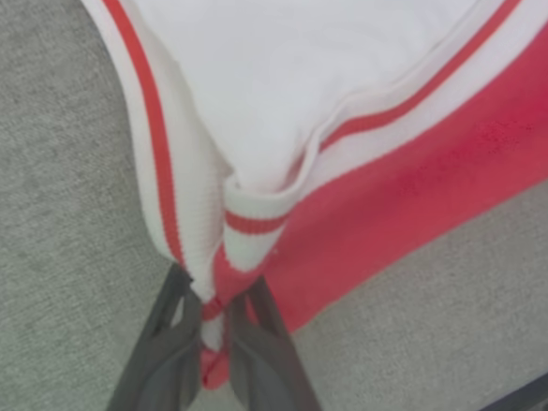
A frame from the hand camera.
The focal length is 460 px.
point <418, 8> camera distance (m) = 0.14
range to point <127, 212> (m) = 0.14
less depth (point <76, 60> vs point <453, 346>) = point <76, 60>
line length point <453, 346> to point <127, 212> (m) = 0.12
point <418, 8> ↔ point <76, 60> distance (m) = 0.10
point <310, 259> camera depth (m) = 0.14
